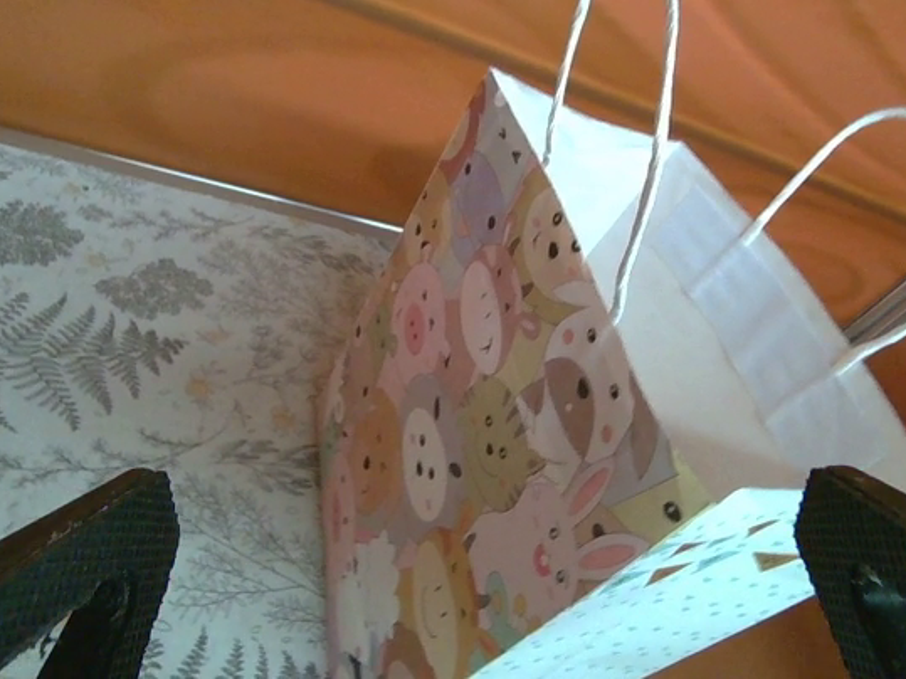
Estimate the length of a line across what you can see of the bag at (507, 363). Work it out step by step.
Actual size ≈ 21.8 cm
Edge pixels: (495, 71), (520, 637)
Size in pixels = √((520 - 495)² + (637 - 71)²) = 567 px
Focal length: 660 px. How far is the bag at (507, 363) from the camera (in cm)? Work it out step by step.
Depth = focal length × actual size / size in pixels = 660 × 21.8 / 567 = 25.4 cm
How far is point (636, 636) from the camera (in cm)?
24.6
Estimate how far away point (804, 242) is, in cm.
77.9
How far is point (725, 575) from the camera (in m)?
0.220
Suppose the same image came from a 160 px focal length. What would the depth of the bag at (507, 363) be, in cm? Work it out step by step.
Depth = focal length × actual size / size in pixels = 160 × 21.8 / 567 = 6.2 cm
